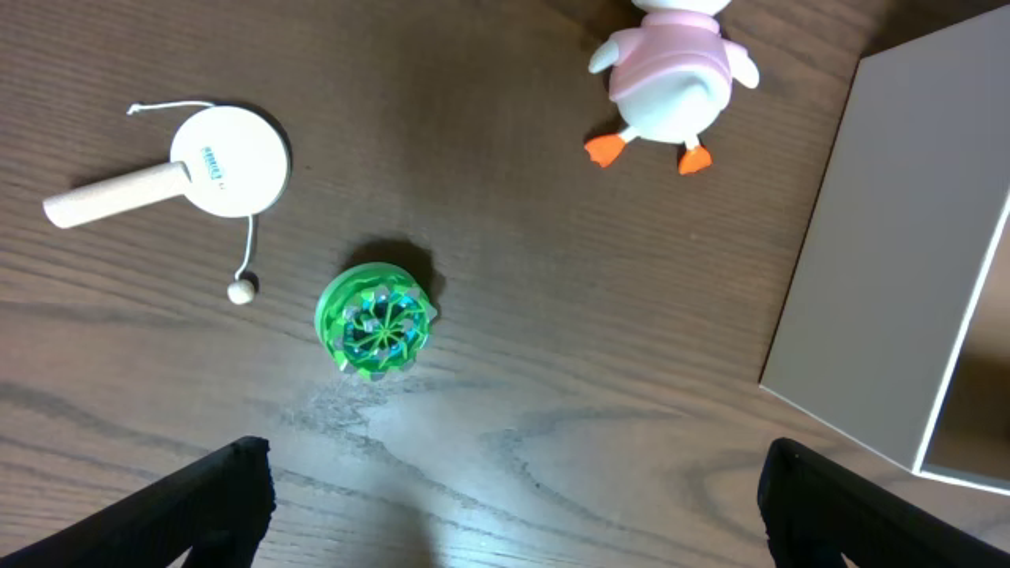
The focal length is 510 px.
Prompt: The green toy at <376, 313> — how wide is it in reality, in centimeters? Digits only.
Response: 4.8

